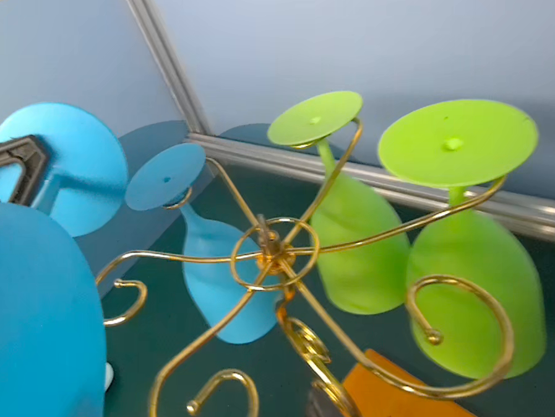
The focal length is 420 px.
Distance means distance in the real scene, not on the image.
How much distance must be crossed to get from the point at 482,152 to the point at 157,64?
0.71 metres

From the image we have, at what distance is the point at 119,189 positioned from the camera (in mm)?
214

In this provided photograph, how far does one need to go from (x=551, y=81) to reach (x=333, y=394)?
36.1 cm

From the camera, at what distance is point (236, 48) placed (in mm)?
696

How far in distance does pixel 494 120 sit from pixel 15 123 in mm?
265

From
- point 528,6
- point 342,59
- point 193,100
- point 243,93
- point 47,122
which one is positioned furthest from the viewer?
point 193,100

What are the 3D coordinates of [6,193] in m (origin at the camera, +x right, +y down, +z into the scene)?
(-0.147, -0.008, 0.199)

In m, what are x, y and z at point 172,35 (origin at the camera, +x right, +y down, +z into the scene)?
(-0.206, -0.319, 0.776)

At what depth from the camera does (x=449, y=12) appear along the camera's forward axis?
1.583 feet

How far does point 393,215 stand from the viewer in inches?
15.17

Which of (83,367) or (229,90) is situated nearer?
(83,367)

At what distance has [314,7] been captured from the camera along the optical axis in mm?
563

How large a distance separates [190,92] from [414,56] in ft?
1.56

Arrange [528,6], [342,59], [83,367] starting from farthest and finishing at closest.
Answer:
[342,59]
[528,6]
[83,367]

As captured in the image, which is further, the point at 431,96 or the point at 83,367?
the point at 431,96

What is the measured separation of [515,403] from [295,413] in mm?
219

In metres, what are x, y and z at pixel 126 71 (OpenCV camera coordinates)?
(-0.299, -0.255, 0.766)

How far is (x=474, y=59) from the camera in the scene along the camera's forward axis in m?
0.51

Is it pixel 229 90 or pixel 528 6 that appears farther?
pixel 229 90

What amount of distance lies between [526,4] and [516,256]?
0.25 m

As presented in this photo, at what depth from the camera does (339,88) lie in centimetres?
63.7

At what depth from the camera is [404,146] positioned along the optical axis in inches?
10.89

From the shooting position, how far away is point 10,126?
0.19 meters
